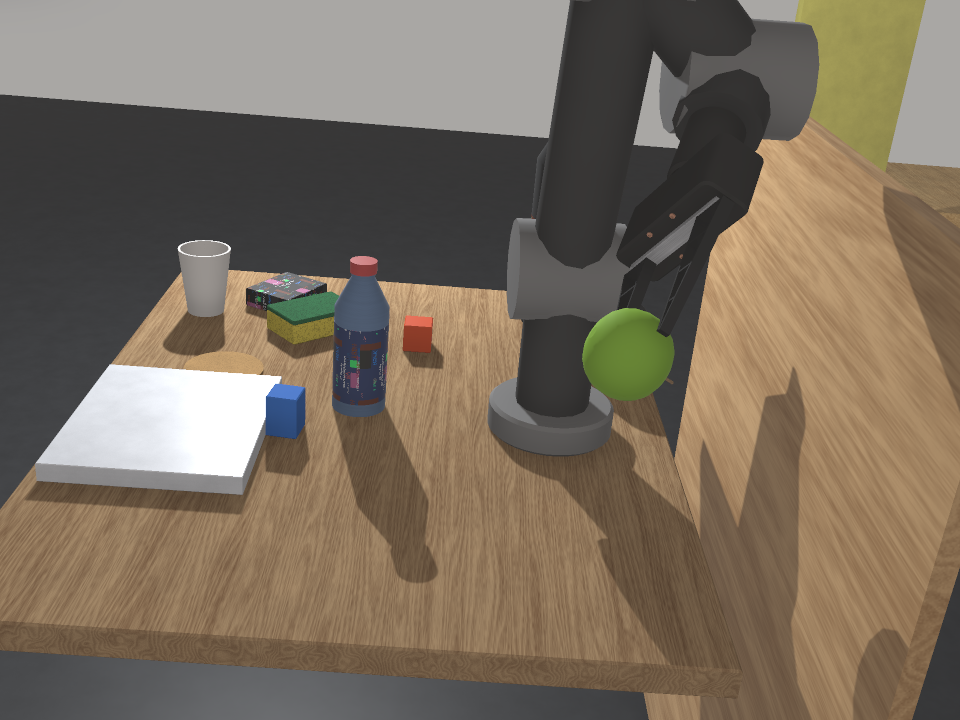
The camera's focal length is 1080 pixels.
Query: The sponge located at x=303, y=317 vs the box located at x=162, y=431, which is nearer the lens?
Result: box
Query: What's the depth to the block located at x=285, y=411 (centimetres)? Just the number.
Result: 115.9
Query: depth from camera for the cube located at x=417, y=334
(in centimetres) Just the number.
Result: 139.6
Query: So how far away from us is point x=68, y=479 in this picture (centimetres)? Just the number.
Result: 105.4
Query: What's the camera's distance to point x=671, y=16 (centimetres)? Just the number.
Result: 93.6
Query: Which one is closer to the lens, point x=47, y=480 or point x=120, y=336, in this image?
Result: point x=47, y=480
